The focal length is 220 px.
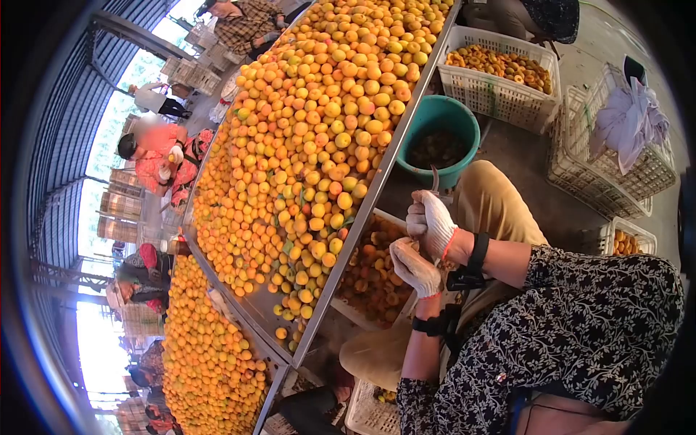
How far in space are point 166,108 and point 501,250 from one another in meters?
5.670

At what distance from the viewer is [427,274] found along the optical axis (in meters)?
0.358

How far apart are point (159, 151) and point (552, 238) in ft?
7.010

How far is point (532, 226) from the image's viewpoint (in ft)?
1.153

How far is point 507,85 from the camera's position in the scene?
55.2 cm

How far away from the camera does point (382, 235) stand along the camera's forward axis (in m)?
0.691

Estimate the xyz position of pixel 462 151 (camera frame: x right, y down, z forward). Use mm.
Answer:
(395, -269, 742)

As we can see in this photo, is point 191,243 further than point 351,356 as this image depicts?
Yes

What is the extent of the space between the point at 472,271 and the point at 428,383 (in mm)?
220

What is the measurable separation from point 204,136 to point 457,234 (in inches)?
54.19

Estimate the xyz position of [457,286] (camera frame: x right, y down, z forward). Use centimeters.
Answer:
(17.2, 10.9, 34.6)

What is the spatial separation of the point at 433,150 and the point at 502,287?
2.045 ft

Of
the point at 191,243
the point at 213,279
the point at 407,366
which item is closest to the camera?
the point at 407,366

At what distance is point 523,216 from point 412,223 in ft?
0.770

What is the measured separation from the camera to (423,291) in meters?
0.369

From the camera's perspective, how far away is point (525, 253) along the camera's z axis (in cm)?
29.2

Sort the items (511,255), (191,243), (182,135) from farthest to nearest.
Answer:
(182,135) → (191,243) → (511,255)

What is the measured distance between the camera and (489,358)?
198 millimetres

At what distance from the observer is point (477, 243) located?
329 millimetres

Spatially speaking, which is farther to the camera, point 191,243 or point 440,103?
point 191,243

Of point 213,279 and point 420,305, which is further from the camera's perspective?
point 213,279

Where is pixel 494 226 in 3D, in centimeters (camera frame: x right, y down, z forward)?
(26.9, 0.7, 37.8)

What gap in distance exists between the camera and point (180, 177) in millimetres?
1065
